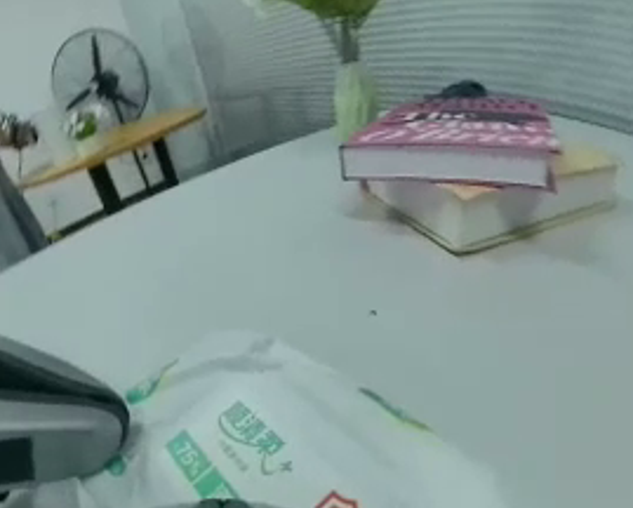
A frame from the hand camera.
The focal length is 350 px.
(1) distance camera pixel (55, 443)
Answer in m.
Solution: The camera is 0.085 m from pixel (55, 443).
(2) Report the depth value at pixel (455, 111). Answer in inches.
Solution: About 14.6 in.
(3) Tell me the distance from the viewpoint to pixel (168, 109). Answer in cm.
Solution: Somewhere near 252.8 cm.
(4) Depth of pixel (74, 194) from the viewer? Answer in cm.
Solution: Depth: 265.6 cm.
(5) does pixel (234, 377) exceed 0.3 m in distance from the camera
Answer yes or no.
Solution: No
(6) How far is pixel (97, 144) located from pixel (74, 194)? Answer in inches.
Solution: Roughly 73.8 in in a straight line.
